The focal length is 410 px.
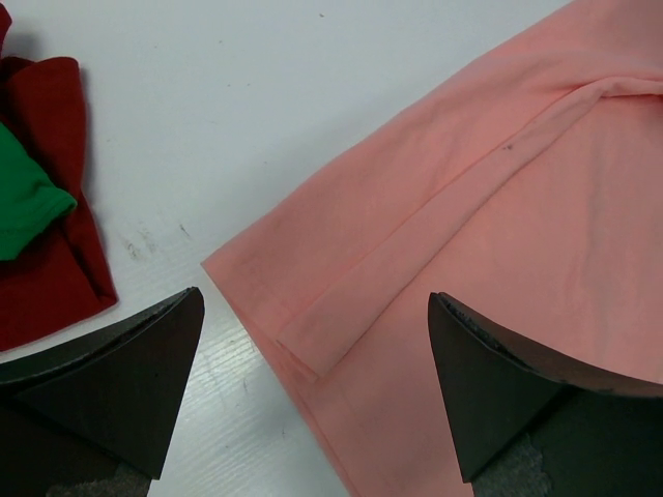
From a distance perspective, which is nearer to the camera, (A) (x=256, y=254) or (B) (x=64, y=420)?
(B) (x=64, y=420)

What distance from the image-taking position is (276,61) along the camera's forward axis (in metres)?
0.344

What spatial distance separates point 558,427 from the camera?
65 mm

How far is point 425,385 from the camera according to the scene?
0.276 m

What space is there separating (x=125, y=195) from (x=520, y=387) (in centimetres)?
30.4

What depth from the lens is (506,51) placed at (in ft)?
1.137

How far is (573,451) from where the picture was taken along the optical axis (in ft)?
0.202

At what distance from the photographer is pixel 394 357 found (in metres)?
0.280

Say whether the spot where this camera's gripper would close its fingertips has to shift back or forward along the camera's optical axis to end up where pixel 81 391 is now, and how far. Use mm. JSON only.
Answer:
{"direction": "back", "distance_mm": 72}

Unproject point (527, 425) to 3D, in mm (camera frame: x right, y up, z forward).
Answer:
(37, -33, 75)

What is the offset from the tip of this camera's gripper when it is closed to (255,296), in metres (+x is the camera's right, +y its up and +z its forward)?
(-0.046, -0.014, 0.133)

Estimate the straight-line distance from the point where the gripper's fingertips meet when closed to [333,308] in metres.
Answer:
0.133

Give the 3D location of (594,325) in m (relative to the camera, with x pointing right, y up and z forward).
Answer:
(0.192, -0.054, 0.292)

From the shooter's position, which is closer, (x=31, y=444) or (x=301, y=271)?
(x=31, y=444)

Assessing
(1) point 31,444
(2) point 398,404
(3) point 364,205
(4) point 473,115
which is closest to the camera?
(1) point 31,444

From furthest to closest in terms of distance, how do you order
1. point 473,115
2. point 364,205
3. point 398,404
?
point 473,115 > point 364,205 > point 398,404

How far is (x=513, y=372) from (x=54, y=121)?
0.347 m

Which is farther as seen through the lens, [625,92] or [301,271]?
[625,92]

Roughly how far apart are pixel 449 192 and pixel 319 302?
128mm

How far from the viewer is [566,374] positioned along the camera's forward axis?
0.075m

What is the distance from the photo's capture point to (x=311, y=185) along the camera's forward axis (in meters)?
0.304

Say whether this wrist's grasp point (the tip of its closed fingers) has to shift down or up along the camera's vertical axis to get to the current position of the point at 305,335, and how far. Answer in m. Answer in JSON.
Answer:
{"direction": "down", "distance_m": 0.039}

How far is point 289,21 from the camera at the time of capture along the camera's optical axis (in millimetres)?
356

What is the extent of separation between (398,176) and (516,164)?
96mm

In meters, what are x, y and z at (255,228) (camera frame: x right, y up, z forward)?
(-0.054, 0.016, 0.292)

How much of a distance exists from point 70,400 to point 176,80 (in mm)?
319

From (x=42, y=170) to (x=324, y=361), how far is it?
241 mm
